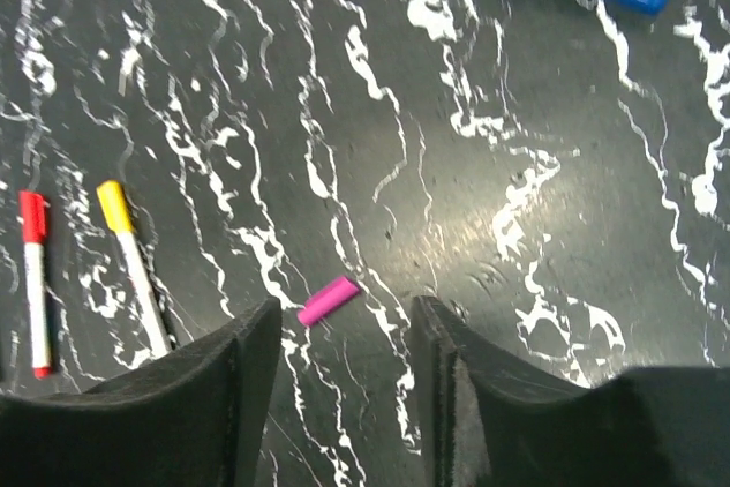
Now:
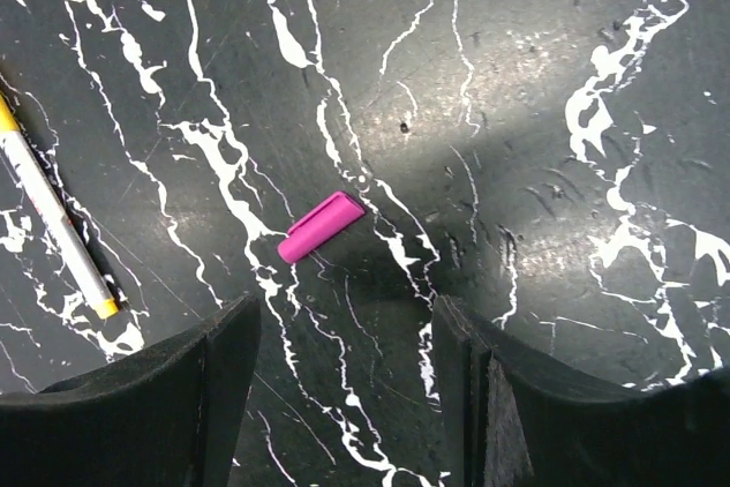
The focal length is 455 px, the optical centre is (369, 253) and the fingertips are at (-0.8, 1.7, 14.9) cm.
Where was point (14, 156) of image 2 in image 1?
[125, 247]
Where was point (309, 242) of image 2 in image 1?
[319, 312]
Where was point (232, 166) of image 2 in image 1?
[271, 259]
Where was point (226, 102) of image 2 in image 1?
[272, 216]
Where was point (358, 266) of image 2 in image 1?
[353, 330]
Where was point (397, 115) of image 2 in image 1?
[383, 227]
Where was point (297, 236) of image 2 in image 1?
[311, 307]
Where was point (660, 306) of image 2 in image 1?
[571, 363]
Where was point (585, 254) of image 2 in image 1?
[513, 323]
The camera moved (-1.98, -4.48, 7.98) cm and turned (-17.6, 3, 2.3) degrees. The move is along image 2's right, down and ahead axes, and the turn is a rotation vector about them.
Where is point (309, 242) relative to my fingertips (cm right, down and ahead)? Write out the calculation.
In image 1: (319, 312)
Lens distortion: small
Corrected for the turn = (319, 312) rotated by (17.6, -3, -2.3) degrees = (294, 173)
Parallax in y = 173 - 242 = -69 px
Pixels from centre = 173 - 253 = -80 px
Depth = (focal length × move down - pixels from centre × move ahead) / parallax = (455 × (-4.48) - (-80) × 7.98) / (-69) = (-2038.4 - (-638.4)) / (-69) = -1400 / (-69) = 20.3 cm
Right of the camera = (x - centre x) × depth / focal length = (309 - 369) × 20.3 / 455 = -2.7 cm
Down from the camera = (y - centre y) × depth / focal length = (242 - 253) × 20.3 / 455 = -0.5 cm
From the fingertips = (right, down, depth) - fingertips = (-2.7, -0.5, 20.3) - (-0.8, 1.7, 14.9) = (-1.9, -2.2, 5.4) cm
Between the fingers? no
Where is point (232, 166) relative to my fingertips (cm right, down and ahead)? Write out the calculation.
In image 1: (271, 259)
Lens distortion: small
Corrected for the turn = (271, 259) rotated by (17.6, -3, -2.3) degrees = (238, 119)
Parallax in y = 119 - 166 = -47 px
Pixels from centre = 119 - 253 = -134 px
Depth = (focal length × move down - pixels from centre × move ahead) / parallax = (455 × (-4.48) - (-134) × 7.98) / (-47) = (-2038.4 - (-1069.32)) / (-47) = -969.08 / (-47) = 20.6 cm
Right of the camera = (x - centre x) × depth / focal length = (232 - 369) × 20.6 / 455 = -6.2 cm
Down from the camera = (y - centre y) × depth / focal length = (166 - 253) × 20.6 / 455 = -3.9 cm
From the fingertips = (right, down, depth) - fingertips = (-6.2, -3.9, 20.6) - (-0.8, 1.7, 14.9) = (-5.4, -5.6, 5.7) cm
Between the fingers? no
